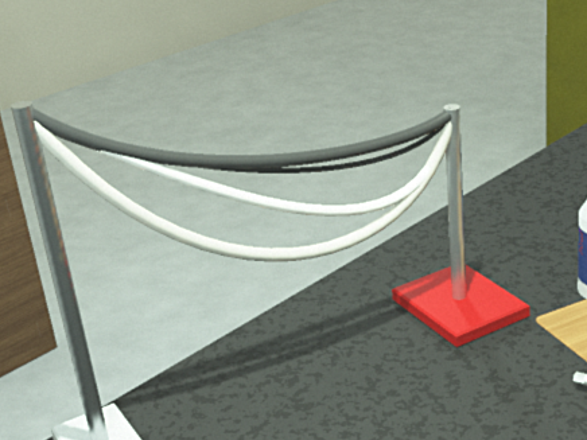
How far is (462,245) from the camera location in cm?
105.1

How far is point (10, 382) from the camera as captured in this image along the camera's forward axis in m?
2.28

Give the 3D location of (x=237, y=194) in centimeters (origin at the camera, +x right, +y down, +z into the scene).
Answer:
(-4.5, -2.1, 91.4)

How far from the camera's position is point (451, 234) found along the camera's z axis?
41.20 inches

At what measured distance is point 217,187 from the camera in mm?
903

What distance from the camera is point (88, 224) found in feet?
9.49

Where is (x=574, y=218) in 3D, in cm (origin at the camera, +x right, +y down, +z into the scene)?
(31.3, -0.2, 123.1)

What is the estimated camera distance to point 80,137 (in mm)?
831

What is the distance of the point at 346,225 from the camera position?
2.74m

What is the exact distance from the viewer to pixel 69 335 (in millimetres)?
887

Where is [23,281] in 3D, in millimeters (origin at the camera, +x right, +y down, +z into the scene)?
(-534, 124, 2274)

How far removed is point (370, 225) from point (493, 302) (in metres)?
0.16

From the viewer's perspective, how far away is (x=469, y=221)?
125.1cm
